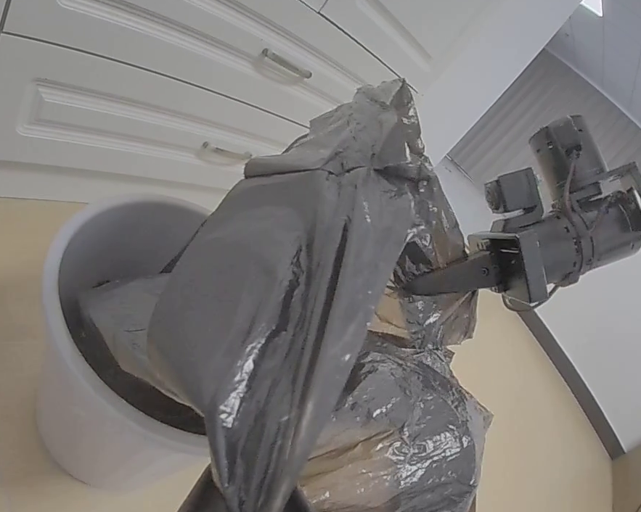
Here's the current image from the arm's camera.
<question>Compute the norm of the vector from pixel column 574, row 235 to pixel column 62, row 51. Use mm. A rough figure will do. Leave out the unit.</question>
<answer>561</answer>
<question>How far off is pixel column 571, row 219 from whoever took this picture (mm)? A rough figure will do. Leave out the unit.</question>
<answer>287</answer>
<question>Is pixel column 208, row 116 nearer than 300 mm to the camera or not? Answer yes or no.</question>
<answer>No.</answer>
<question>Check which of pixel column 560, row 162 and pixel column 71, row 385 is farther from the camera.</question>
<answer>pixel column 560, row 162</answer>
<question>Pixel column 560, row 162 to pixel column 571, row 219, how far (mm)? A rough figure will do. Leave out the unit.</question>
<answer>48</answer>
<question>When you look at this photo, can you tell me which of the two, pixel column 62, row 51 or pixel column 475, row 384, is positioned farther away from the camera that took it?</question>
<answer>pixel column 475, row 384</answer>
